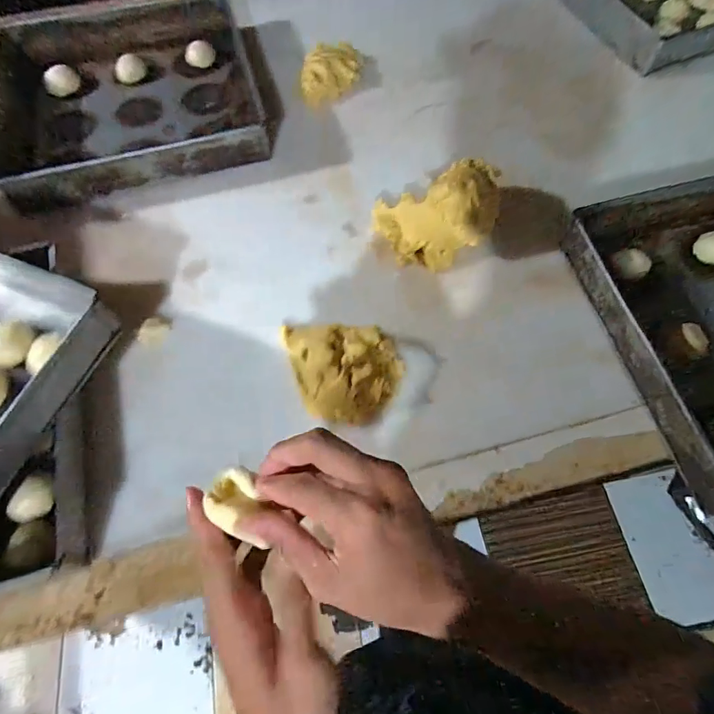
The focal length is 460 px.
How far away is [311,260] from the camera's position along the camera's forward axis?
72.0 cm

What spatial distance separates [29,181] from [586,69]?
0.95 metres

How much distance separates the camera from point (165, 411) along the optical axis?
2.030 ft

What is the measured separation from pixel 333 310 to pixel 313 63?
0.47 m

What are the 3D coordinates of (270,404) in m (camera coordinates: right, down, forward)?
(-0.125, 0.068, 0.664)

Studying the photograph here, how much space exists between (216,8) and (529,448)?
1007mm

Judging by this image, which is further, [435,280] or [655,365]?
[435,280]

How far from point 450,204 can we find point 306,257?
233 millimetres

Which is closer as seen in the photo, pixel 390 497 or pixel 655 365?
pixel 390 497

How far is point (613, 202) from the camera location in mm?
633

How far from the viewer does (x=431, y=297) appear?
68.7 cm

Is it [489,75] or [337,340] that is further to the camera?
[489,75]

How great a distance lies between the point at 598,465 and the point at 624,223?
1.118 feet

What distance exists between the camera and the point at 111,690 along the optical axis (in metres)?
1.25

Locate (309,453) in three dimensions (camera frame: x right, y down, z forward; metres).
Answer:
(-0.027, 0.055, 0.261)

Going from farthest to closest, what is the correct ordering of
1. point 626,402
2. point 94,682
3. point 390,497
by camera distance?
point 94,682 → point 626,402 → point 390,497

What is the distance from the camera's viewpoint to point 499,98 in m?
0.92

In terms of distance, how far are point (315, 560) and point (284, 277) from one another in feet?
1.72

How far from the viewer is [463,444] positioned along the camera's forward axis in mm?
702

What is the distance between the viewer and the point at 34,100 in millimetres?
837

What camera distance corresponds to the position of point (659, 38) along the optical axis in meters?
0.81

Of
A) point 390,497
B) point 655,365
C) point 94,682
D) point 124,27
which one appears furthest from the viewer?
point 94,682

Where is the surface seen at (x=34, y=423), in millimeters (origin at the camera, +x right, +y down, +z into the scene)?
(-329, 68, 469)
